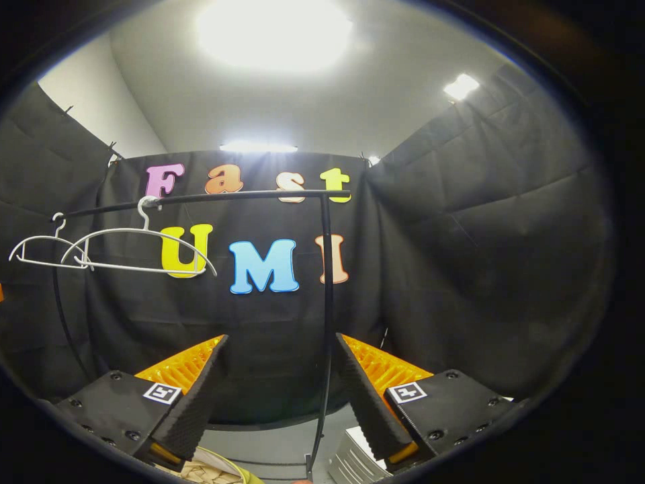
### I'm wondering how far pixel (412, 295) is from pixel (173, 261).
A. 15 in
B. 26 in
C. 44 in
D. 9 in
C.

### Find the depth of pixel (149, 122).
A. 41 in
B. 66 in
B.

### So is pixel (355, 272) further from the camera than 30 in, would you say?
A. Yes
B. No
A.

### Need to know if pixel (306, 380) is further from the camera than pixel (447, 255).
A. Yes
B. No
A.

### Pixel (275, 158) and pixel (173, 261): which one is nearer to the camera?
A. pixel (275, 158)
B. pixel (173, 261)
B.

### Checking: how far is pixel (355, 272) from pixel (447, 255)?
A. 36 in
B. 20 in
C. 115 in
D. 64 in
B.

### Find the depth of pixel (412, 295).
A. 35 in
B. 68 in
A.

